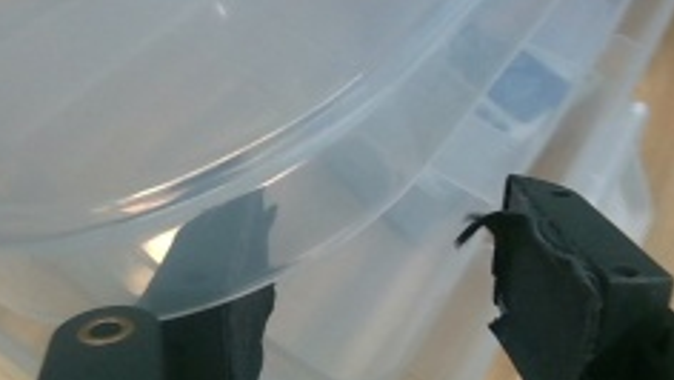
Does the point at 586,275 sit beyond the 8 inches mark from the camera? Return a boolean.

false

Find the depth of the point at 484,164. Measure in inches.

~12.2 inches

Tell me which of the point at 569,370 and the point at 629,124 sits nearer to the lens.

the point at 569,370

Depth of the point at 498,378 minus depth of the point at 555,332? Measure in inches.

~6.8 inches

Tell me the distance from the viewpoint to the point at 338,315. Measure in inches.

~10.5 inches

Judging from the image, how far is the point at 629,124 from the point at 586,275? Measure in inches.

~6.8 inches

